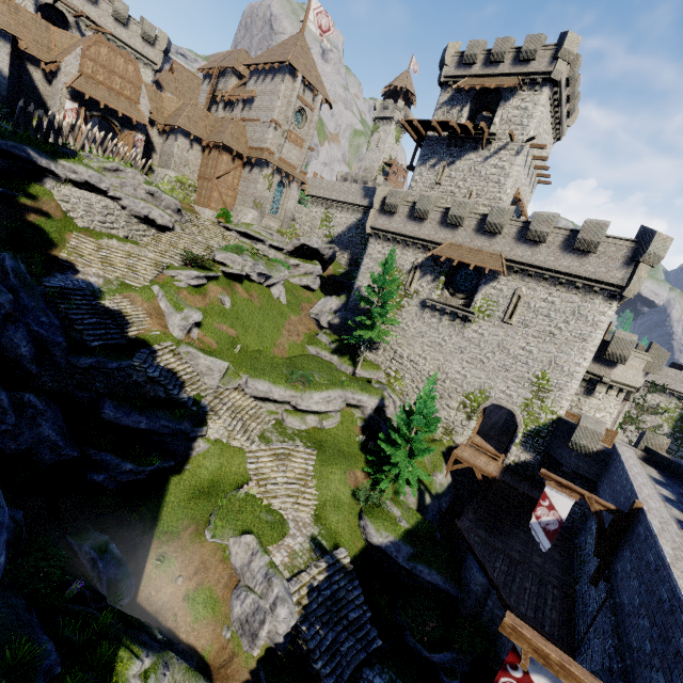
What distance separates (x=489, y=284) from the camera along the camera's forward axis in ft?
85.9

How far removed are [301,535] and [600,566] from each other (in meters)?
13.0

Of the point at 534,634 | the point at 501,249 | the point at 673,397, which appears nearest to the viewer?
the point at 534,634

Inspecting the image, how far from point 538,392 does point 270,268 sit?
24.7 metres

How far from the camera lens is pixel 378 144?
7206 cm

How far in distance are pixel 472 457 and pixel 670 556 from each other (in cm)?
1497

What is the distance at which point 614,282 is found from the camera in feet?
70.9

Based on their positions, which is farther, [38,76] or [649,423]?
[649,423]

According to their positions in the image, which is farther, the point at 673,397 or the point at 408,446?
the point at 673,397

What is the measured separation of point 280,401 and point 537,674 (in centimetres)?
1890

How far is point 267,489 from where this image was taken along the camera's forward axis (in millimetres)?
18656

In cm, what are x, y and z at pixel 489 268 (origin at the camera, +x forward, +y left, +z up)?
(2536, -1098, 543)

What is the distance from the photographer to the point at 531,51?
28.6 metres

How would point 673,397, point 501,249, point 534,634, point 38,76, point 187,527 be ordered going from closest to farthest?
point 534,634 → point 187,527 → point 501,249 → point 38,76 → point 673,397

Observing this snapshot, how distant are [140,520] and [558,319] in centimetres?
2741

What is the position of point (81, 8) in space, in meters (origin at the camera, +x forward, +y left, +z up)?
(35.47, 26.99, 34.64)

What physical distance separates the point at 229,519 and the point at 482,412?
66.3ft

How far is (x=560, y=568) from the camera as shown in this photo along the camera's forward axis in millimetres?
19297

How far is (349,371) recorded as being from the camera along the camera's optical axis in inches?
1140

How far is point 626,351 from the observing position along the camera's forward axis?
2438cm

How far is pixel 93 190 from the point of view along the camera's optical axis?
23.5 metres

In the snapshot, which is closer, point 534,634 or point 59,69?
point 534,634

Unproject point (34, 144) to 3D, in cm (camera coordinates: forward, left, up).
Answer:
(2064, 1854, 1190)
